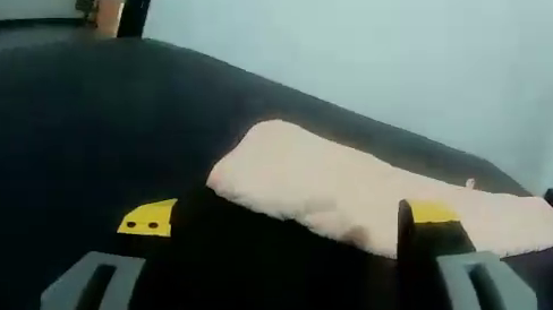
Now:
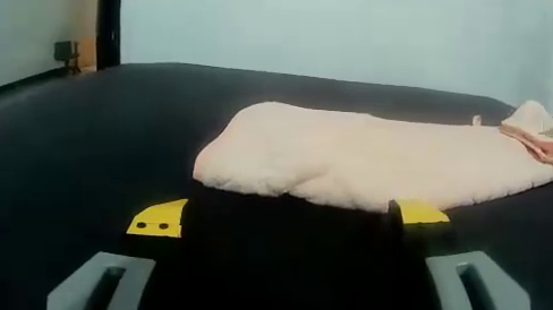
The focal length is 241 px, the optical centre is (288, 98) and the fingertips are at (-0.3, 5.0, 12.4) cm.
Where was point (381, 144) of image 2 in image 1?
[385, 189]
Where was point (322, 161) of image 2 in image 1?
[330, 194]
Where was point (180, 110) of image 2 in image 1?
[202, 107]
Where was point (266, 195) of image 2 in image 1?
[274, 217]
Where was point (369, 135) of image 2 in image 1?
[375, 178]
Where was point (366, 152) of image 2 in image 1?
[372, 194]
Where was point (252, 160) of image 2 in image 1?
[264, 179]
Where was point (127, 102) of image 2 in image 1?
[150, 84]
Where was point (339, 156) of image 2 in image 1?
[346, 193]
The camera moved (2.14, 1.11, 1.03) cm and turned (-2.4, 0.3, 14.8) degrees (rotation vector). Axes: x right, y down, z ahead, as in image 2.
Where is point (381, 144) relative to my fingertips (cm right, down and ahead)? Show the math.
In image 1: (385, 189)
Lens distortion: too large to triangulate
Depth ≈ 16.3 cm
Right of the camera ≈ 6.8 cm
Down from the camera ≈ 3.3 cm
From the fingertips = (right, down, depth) - fingertips = (6.8, 3.3, 16.3) - (-0.3, 5.0, 12.4) = (7.1, -1.7, 3.9) cm
Between the fingers? no
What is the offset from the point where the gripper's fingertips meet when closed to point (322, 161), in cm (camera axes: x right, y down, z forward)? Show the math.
In image 1: (330, 194)
Lens distortion: too large to triangulate
Depth ≈ 13.5 cm
Right of the camera = (x - centre x) · depth / focal length = (322 - 288) · 13.5 / 241 = 1.9 cm
Down from the camera = (y - centre y) · depth / focal length = (161 - 98) · 13.5 / 241 = 3.5 cm
From the fingertips = (right, down, depth) - fingertips = (1.9, 3.5, 13.5) - (-0.3, 5.0, 12.4) = (2.2, -1.5, 1.1) cm
Between the fingers? maybe
